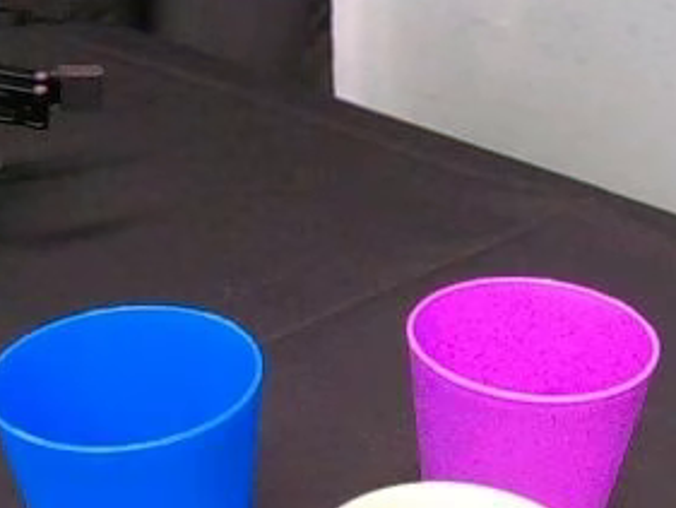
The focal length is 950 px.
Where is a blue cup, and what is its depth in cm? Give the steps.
Location: (133, 482)
Opposite edges: (20, 492), (253, 492)
Size in the image = 253 - 20 = 233 px
Physical size: about 5.3 cm
Depth = focal length * physical size / size in the image = 950 * 5.3 / 233 = 21.6 cm
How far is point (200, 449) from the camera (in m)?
0.202
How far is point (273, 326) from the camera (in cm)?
40.8
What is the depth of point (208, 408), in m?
0.255
